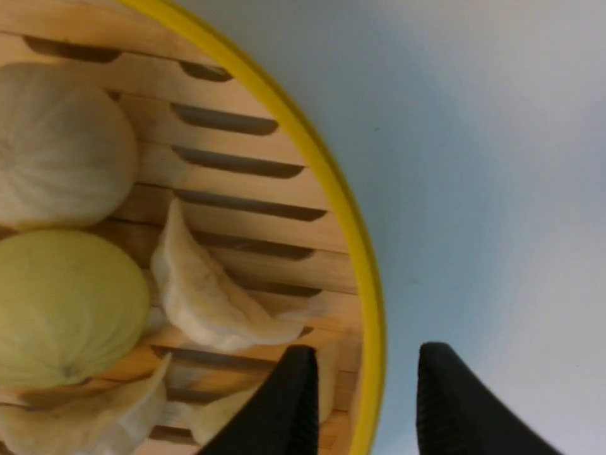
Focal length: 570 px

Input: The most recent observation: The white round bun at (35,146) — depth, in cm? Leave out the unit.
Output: 16.5
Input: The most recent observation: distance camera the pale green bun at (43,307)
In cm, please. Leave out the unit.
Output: 16.7
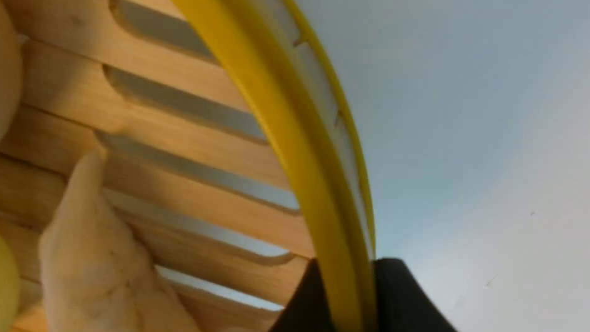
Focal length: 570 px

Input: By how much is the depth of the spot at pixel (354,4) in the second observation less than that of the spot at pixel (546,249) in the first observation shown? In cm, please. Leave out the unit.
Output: 3.2
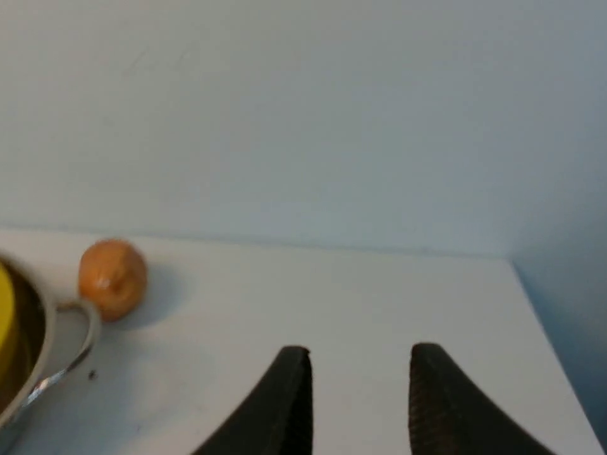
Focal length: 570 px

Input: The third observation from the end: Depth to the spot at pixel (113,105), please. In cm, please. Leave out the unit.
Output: 18.5
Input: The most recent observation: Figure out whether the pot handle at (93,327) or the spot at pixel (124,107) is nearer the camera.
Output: pot handle at (93,327)
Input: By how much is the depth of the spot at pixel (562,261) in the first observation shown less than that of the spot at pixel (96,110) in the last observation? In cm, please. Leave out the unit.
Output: 40.6
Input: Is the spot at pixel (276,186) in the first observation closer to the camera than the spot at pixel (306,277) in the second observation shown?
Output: No
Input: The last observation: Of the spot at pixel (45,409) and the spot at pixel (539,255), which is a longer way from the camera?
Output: spot at pixel (539,255)
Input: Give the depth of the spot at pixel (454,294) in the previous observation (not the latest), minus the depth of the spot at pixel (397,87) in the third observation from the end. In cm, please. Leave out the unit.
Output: 3.3
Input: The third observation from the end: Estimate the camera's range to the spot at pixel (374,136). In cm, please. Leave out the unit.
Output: 21.3
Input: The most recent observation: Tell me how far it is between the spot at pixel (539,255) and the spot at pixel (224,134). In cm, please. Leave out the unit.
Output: 41.4
